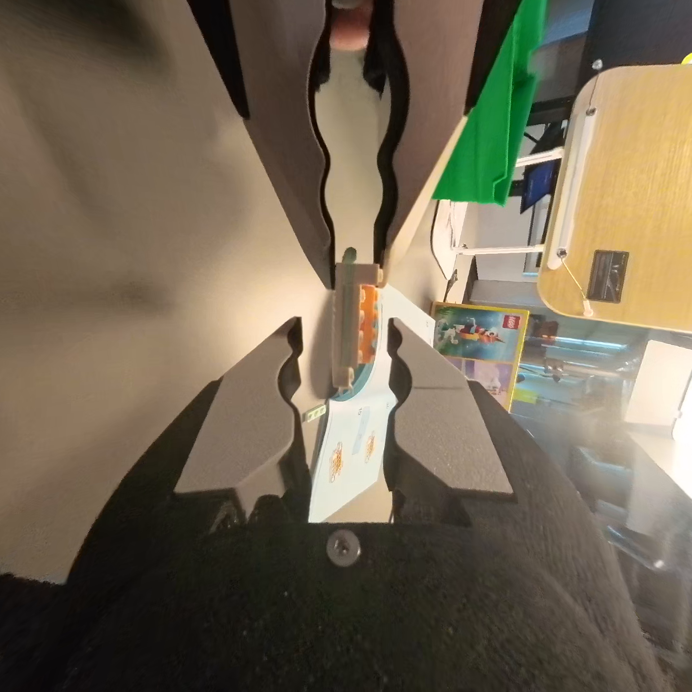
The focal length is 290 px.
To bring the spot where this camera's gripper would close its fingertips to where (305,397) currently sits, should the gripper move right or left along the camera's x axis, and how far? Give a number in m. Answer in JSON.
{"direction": "left", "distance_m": 0.032}

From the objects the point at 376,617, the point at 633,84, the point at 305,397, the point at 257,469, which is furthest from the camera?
the point at 633,84

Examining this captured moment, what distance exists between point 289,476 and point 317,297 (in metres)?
0.166

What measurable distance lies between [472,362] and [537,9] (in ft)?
1.320

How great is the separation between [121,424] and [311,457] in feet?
0.525

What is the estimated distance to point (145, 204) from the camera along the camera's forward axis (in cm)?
11.7

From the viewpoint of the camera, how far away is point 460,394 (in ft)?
0.288

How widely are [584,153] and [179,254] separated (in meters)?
0.514

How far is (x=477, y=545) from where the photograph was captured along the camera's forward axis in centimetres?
5.0

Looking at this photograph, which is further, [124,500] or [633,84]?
[633,84]

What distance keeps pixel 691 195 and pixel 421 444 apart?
1.865 ft

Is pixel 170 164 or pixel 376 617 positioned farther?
pixel 170 164

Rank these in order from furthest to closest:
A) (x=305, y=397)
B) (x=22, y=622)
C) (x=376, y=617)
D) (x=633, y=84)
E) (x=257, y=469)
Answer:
1. (x=633, y=84)
2. (x=305, y=397)
3. (x=22, y=622)
4. (x=257, y=469)
5. (x=376, y=617)

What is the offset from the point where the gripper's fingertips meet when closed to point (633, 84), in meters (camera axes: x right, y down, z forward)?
(0.387, -0.337, 0.237)

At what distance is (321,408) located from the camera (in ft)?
0.820

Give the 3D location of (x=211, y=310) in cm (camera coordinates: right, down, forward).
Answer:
(-7.0, -1.8, 15.0)

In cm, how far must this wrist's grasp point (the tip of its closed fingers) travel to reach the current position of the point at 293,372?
5.4

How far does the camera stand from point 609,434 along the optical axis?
4249 mm

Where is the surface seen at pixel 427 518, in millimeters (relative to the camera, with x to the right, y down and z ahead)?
(17, 36, 61)

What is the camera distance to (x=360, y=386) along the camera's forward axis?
0.255 metres

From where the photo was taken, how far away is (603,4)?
85.4 centimetres

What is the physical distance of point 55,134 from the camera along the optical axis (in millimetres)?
93

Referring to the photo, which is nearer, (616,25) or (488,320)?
(488,320)

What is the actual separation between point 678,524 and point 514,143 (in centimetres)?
518.5

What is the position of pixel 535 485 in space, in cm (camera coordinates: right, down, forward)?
(4.1, 3.0, 6.3)

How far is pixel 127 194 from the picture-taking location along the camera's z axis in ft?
0.367

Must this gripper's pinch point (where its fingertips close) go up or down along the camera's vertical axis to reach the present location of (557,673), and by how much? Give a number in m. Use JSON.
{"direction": "down", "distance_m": 0.056}
